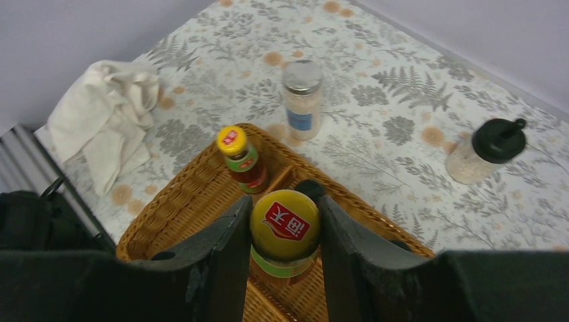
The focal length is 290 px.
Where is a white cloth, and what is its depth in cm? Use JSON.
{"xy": [99, 120], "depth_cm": 52.2}
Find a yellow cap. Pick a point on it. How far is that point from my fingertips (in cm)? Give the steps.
Where the fingertips would meet: at (285, 200), depth ~ 14.9 cm
Yellow cap: at (231, 137), depth ~ 32.5 cm
Ahead = object depth - fingertip depth = 32.5 - 14.9 = 17.6 cm
Right of the fingertips ~ -6.1 cm
Down from the fingertips ~ -4.8 cm
Total distance = sqrt(ahead**2 + right**2 + down**2) = sqrt(17.6**2 + (-6.1)**2 + (-4.8)**2) = 19.2 cm
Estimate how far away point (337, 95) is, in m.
0.577
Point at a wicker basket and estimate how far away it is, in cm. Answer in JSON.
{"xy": [202, 191], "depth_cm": 50.4}
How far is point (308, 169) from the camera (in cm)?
45.1
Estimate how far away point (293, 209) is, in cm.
12.4
